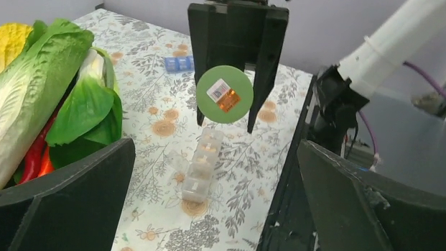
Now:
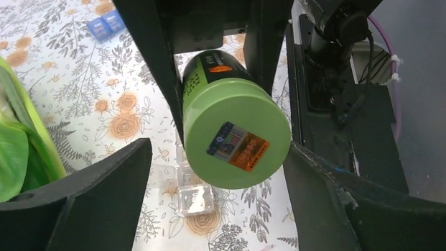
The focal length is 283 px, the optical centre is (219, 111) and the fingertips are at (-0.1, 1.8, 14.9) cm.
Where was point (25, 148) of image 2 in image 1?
[111, 102]
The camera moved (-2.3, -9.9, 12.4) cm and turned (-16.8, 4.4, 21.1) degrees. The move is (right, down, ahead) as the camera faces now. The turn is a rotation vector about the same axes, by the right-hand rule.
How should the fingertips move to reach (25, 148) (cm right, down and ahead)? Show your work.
Same point in image 1: (111, 102)
Lens distortion: small
Without the rotation = (111, 102) rotated by (16.8, -4.4, -21.1) degrees = (70, 64)
Disparity in y = 64 - 148 = -84 px
Pixels from centre = 64 - 111 = -47 px
Depth = (focal length * move down - pixels from centre * move ahead) / disparity = (283 * (-9.9) - (-47) * 12.4) / (-84) = (-2801.7 - (-582.8)) / (-84) = -2218.9 / (-84) = 26.4 cm
Right of the camera: about -18.4 cm
Down from the camera: about 3.5 cm
Offset = (right, down, depth) - fingertips = (-18.4, 3.5, 26.4) - (-0.1, 1.8, 14.9) = (-18.3, 1.7, 11.5) cm
If I closed now, would that point be between the fingertips? no
